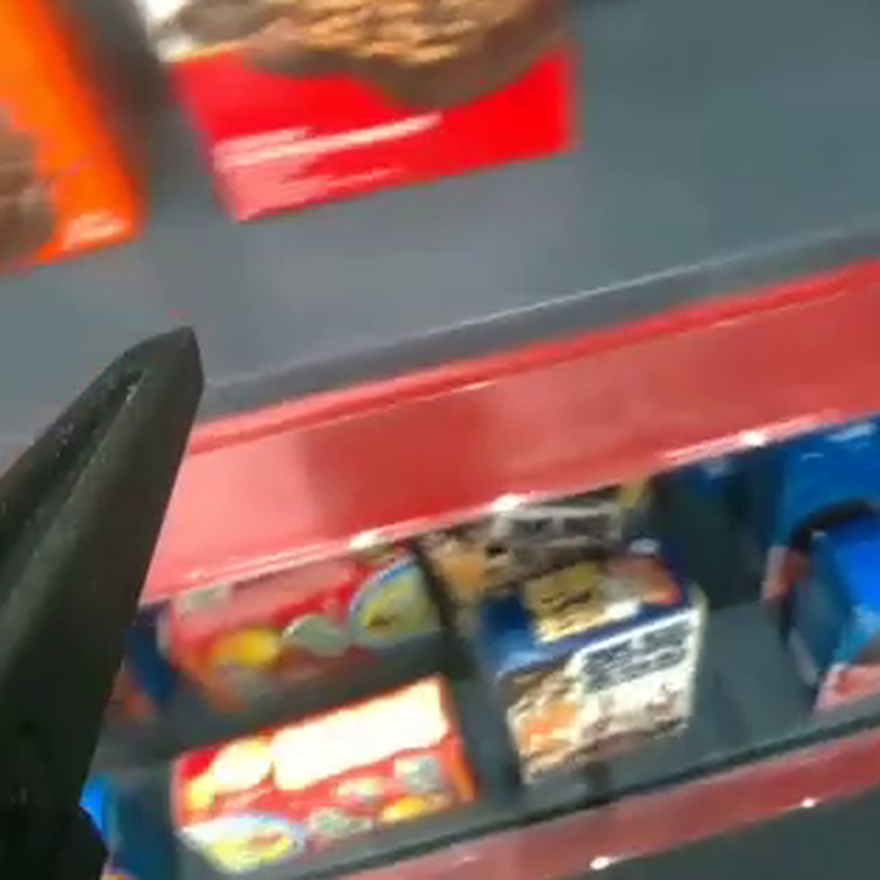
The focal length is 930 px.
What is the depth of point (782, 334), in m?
0.23
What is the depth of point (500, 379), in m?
0.23
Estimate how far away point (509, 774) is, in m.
0.55
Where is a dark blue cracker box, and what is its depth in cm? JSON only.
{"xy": [593, 624], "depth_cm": 45.4}
